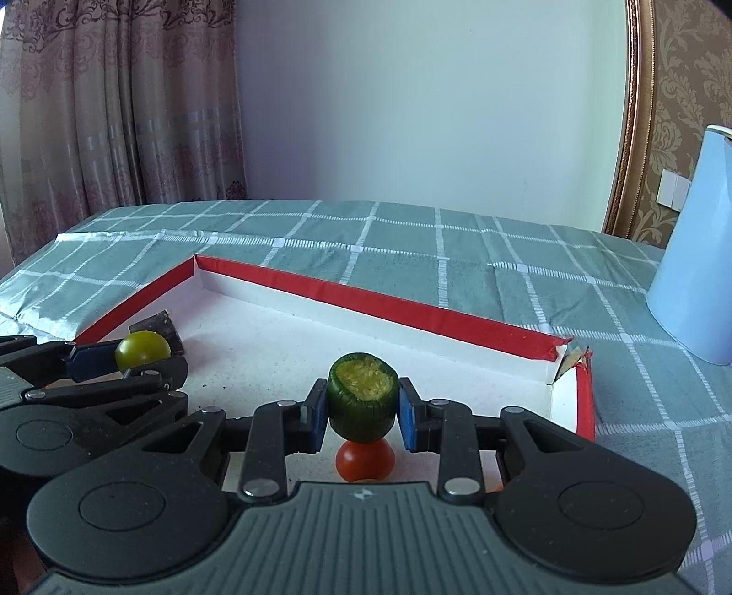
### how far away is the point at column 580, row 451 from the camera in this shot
60 mm.

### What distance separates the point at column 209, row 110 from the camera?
971 mm.

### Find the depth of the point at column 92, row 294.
294 mm.

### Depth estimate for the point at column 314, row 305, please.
255 mm.

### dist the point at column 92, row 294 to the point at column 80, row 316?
45 mm.

